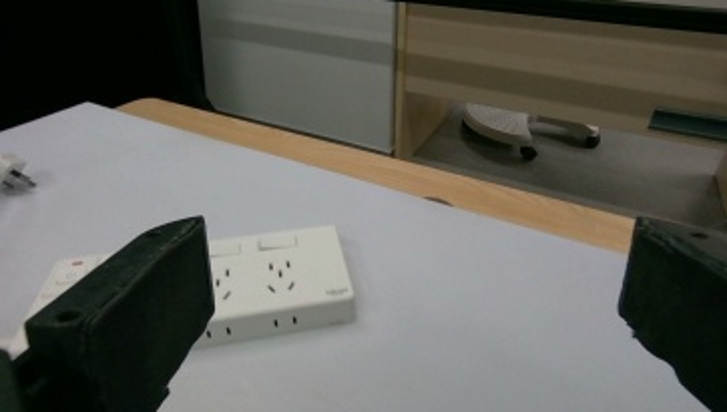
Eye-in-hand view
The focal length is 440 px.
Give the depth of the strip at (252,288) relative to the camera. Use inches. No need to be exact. Its depth is about 12 inches.
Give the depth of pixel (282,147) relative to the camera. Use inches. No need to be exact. Its depth is about 23 inches.
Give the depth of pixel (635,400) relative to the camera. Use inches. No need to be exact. Its depth is about 10 inches.
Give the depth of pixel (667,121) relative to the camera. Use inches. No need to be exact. Its depth is about 48 inches.
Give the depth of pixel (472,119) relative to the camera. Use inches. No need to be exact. Its depth is about 76 inches.
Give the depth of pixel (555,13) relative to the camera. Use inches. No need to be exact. Its depth is about 36 inches.
